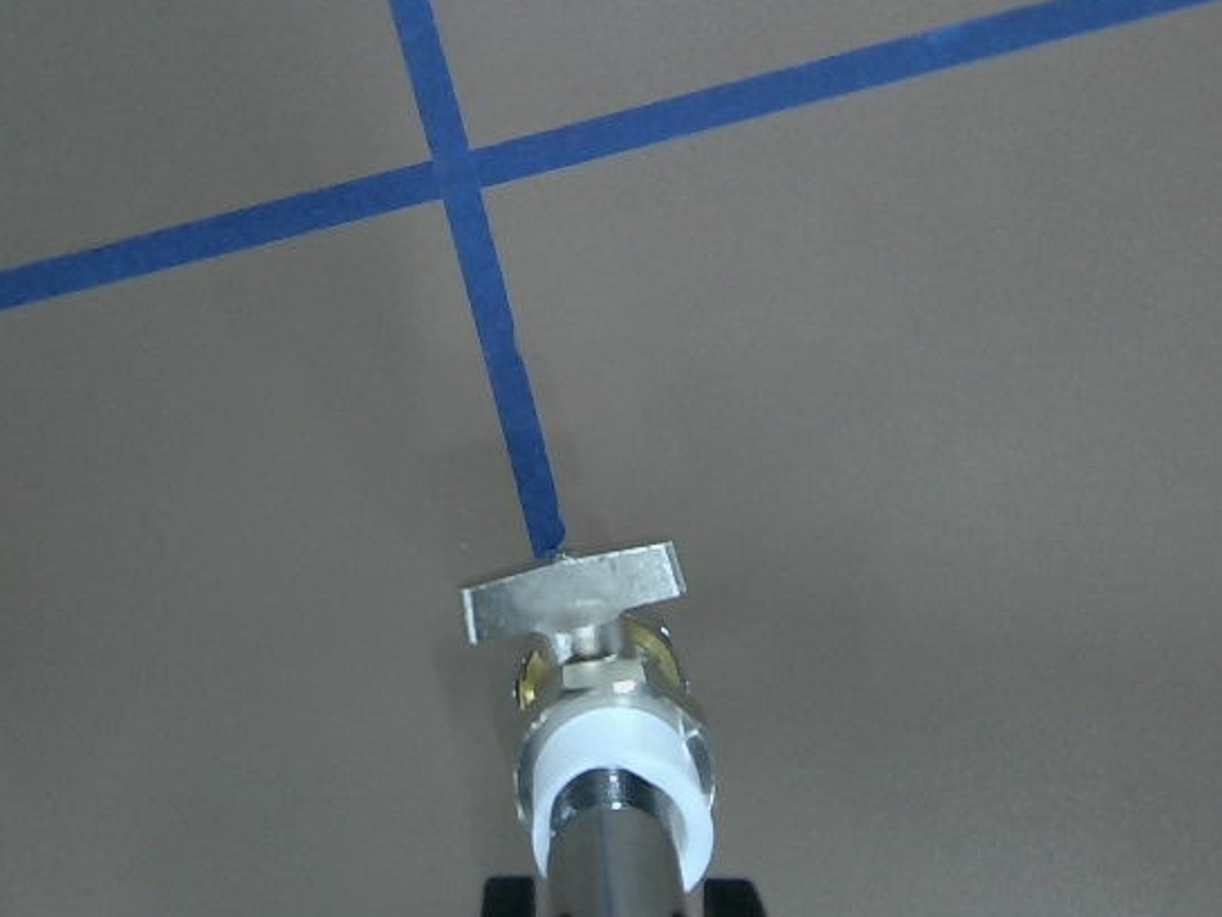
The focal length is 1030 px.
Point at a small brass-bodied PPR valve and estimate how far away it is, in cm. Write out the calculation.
Location: (597, 689)
Endpoints: (518, 754), (702, 725)
Size in the image = √((702 − 518)² + (754 − 725)²) = 186 px
True size ≈ 3.6 cm
Depth = focal length × true size / size in the image = 1030 × 3.6 / 186 = 19.9 cm
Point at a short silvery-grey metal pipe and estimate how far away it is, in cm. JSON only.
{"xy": [619, 859], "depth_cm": 16.1}
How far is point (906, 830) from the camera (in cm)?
28.8
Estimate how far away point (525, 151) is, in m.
0.263
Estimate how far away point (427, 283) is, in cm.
26.9
